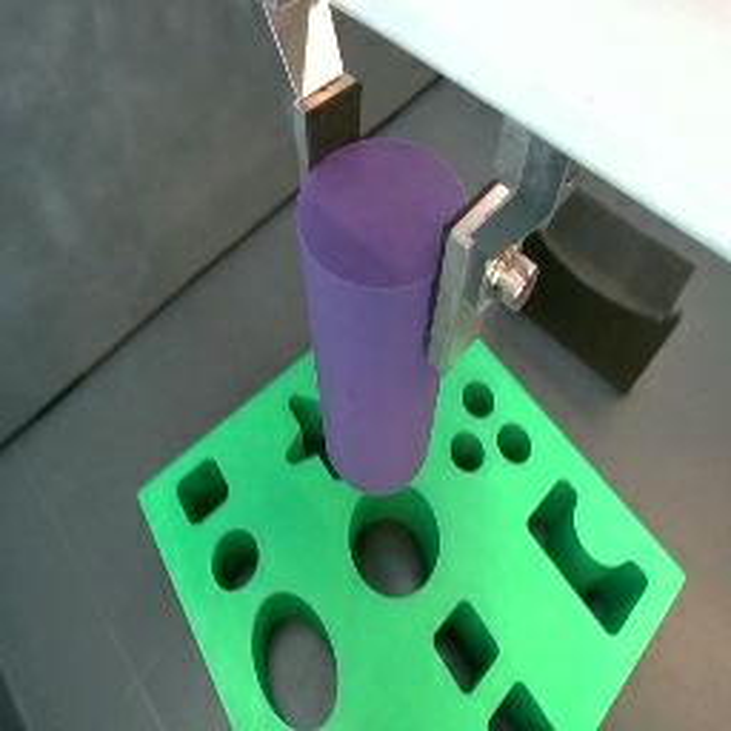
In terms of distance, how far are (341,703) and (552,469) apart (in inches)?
6.38

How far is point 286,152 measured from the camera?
44.3 centimetres

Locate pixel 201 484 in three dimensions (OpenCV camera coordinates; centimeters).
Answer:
(-10.1, 5.6, 28.8)

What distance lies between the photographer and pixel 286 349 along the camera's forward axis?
37.6 centimetres

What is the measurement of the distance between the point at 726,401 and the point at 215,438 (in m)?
0.398

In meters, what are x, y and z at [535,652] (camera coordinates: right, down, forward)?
(0.094, 0.112, 0.234)

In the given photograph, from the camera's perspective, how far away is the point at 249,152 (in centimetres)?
42.3

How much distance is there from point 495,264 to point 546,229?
363mm

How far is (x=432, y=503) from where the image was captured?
26.8 centimetres

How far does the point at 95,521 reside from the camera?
12.18 inches

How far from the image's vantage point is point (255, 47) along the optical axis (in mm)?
420

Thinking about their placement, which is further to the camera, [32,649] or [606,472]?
[606,472]

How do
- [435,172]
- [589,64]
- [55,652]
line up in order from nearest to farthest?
[589,64] → [435,172] → [55,652]

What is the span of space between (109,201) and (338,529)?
10.83 inches

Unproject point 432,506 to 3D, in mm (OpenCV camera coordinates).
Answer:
(45, 62, 267)

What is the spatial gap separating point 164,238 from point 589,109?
38.2 centimetres

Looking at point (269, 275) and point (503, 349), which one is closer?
point (503, 349)

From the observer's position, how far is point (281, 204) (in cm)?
44.4

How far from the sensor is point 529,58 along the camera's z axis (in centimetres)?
6.8

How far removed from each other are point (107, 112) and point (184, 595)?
0.292 m

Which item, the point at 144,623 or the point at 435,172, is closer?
the point at 435,172

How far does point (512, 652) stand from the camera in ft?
0.766

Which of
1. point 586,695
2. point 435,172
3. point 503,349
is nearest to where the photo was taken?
point 435,172
